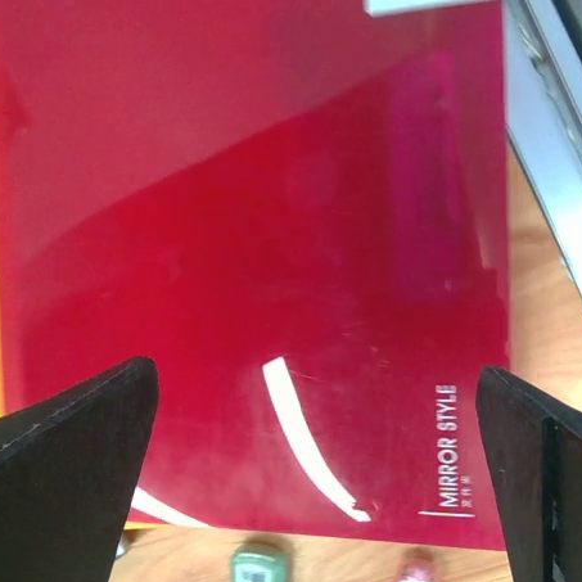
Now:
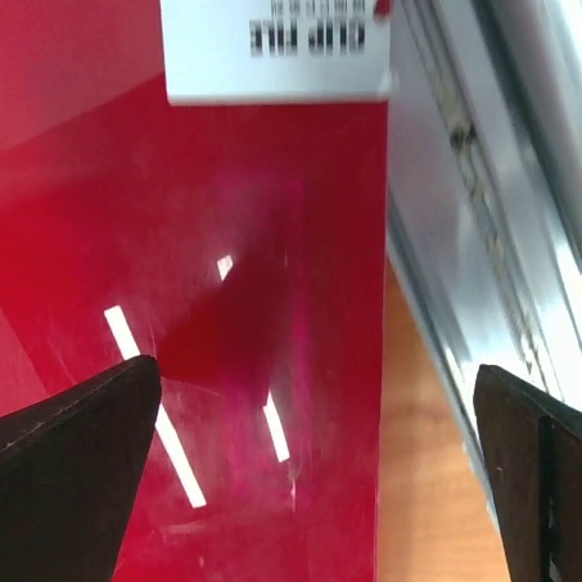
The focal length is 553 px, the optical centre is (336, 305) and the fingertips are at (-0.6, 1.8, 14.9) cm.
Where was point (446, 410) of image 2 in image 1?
[547, 233]
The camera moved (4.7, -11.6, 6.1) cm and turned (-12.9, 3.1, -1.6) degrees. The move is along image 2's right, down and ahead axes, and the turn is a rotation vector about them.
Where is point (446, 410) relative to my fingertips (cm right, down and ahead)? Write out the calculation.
Same point in image 1: (547, 233)
Lens distortion: small
Without the rotation = (547, 233) rotated by (12.9, -3.1, 1.6) degrees = (528, 109)
Shift in y = 109 − 410 = -301 px
Pixels from centre = 109 − 305 = -196 px
Depth = (focal length × move down − pixels from centre × move ahead) / shift = (553 × (-11.6) − (-196) × 6.1) / (-301) = (-6414.8 − (-1195.6)) / (-301) = -5219.2 / (-301) = 17.3 cm
Right of the camera = (x − centre x) × depth / focal length = (446 − 336) × 17.3 / 553 = 3.4 cm
Down from the camera = (y − centre y) × depth / focal length = (410 − 305) × 17.3 / 553 = 3.3 cm
From the fingertips = (right, down, depth) − fingertips = (3.4, 3.3, 17.3) − (-0.6, 1.8, 14.9) = (4.0, 1.5, 2.4) cm
Would the fingertips close on that exact spot? no
